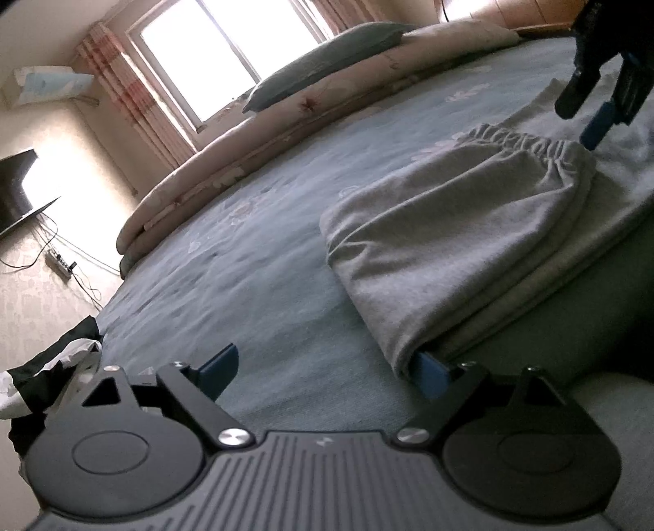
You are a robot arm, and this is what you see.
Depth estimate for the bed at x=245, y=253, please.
The range from the camera to the bed at x=245, y=253 is 39.2 centimeters.
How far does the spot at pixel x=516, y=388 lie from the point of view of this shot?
The z-distance from the camera to the spot at pixel x=516, y=388 is 7.4 centimeters.
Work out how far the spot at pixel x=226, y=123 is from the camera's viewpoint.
The camera is separated from the spot at pixel x=226, y=123 by 234.8 centimeters.
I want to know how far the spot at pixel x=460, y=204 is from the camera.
The spot at pixel x=460, y=204 sits 18.1 centimeters from the camera.
